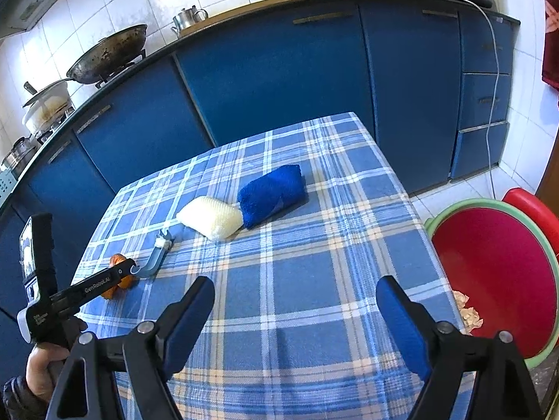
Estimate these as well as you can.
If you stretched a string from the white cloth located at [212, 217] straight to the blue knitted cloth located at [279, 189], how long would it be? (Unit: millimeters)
81 millimeters.
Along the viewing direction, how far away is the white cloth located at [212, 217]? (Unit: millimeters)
254 millimeters.
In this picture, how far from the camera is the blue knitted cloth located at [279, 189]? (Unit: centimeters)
25.1 centimeters.
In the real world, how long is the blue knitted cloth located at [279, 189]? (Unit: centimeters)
7.8 centimeters.
